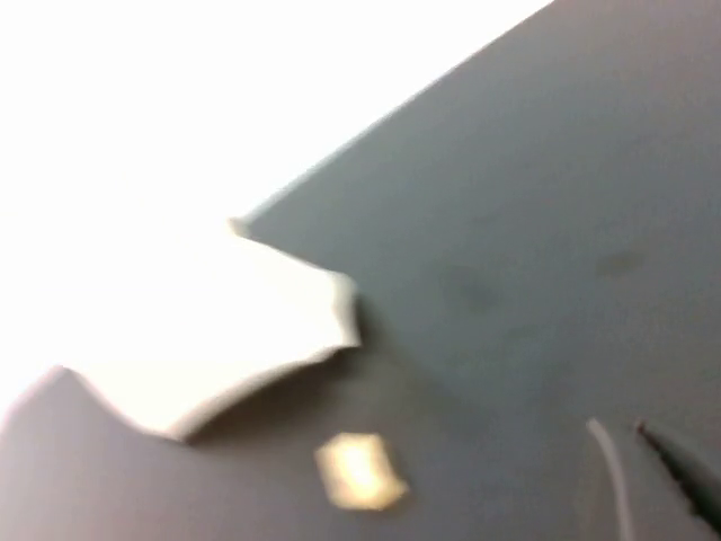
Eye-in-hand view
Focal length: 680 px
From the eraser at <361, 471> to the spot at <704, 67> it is 0.294 m.
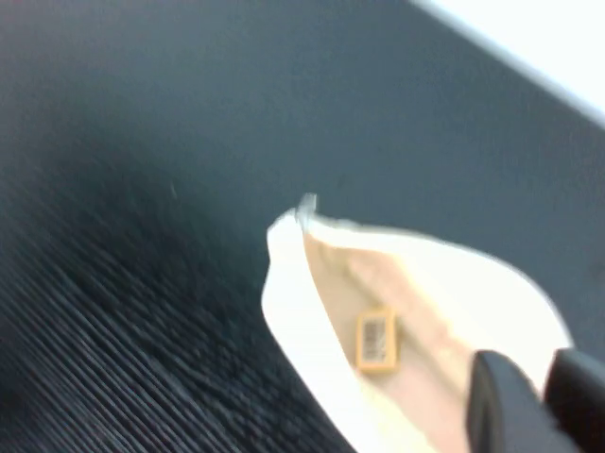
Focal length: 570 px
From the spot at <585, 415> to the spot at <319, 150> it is 0.257 m.
